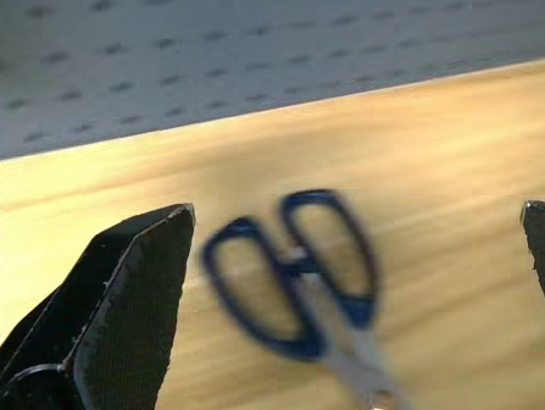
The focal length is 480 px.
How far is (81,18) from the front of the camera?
25.5 centimetres

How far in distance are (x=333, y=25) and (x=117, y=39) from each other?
0.131 metres

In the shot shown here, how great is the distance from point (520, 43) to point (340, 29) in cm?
16.9

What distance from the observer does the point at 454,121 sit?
1.040 feet

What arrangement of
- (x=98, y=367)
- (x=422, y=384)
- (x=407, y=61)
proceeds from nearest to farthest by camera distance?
(x=98, y=367)
(x=422, y=384)
(x=407, y=61)

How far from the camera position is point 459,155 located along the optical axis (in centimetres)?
30.4

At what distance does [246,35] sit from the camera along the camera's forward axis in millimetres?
292

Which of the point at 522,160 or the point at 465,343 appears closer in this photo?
the point at 465,343

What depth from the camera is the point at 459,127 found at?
1.032 ft

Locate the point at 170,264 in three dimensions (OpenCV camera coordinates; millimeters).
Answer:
(-19, 11, 92)

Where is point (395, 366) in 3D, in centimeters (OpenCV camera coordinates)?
(5.9, 7.8, 23.3)

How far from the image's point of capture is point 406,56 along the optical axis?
345 millimetres

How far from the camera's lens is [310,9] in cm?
28.7

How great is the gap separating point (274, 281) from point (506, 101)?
21.6 cm

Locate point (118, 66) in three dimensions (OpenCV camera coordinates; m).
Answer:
(-0.090, -0.082, 0.286)

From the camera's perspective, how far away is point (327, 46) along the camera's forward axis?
12.50 inches

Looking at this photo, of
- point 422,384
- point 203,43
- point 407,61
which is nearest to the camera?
point 422,384

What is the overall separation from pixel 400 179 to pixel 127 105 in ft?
0.584

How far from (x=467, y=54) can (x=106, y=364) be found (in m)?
0.370

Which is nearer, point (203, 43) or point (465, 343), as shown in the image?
point (465, 343)

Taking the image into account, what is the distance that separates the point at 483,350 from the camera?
0.239 meters

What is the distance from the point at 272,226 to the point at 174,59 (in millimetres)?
118
